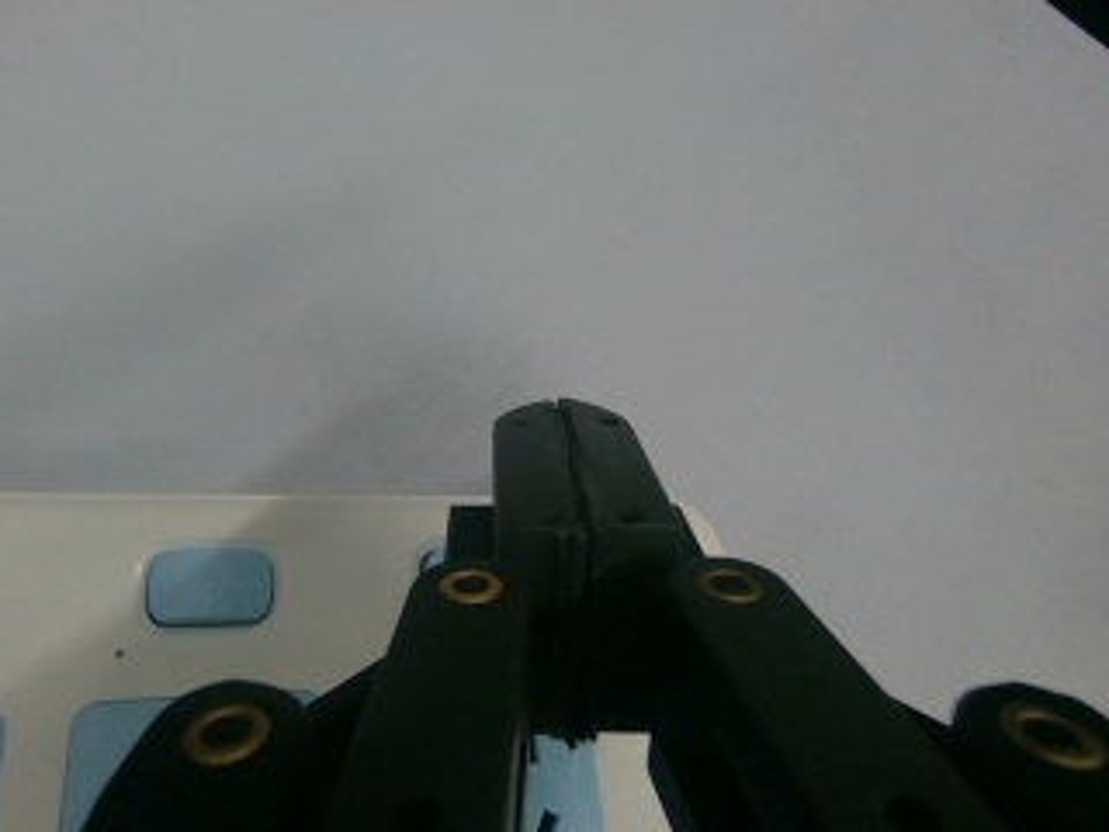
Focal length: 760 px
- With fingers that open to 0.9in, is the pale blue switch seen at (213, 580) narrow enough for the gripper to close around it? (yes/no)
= Yes.
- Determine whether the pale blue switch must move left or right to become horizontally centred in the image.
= right
